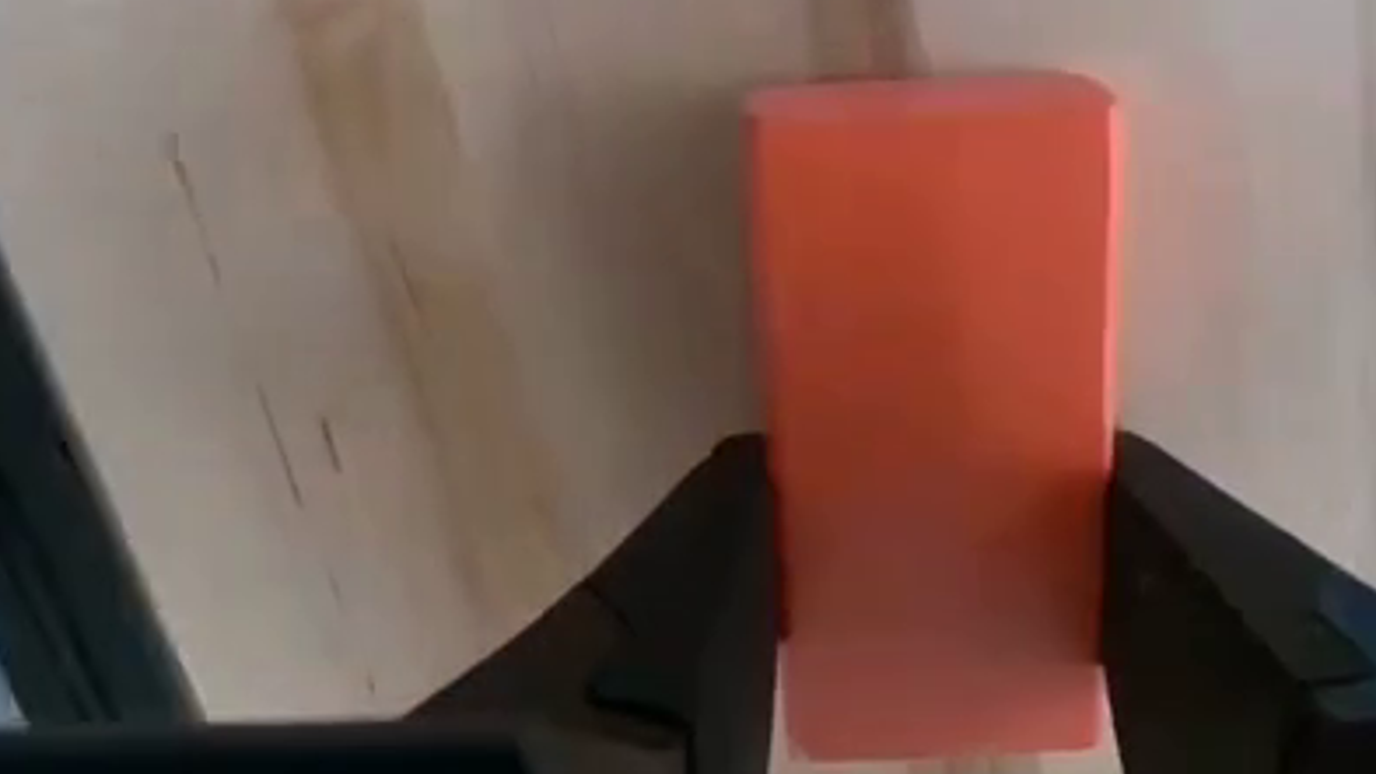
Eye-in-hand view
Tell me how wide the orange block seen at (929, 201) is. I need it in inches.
1.1 in
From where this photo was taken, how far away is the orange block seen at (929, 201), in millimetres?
85 mm
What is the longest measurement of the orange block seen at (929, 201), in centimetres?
5.8 cm
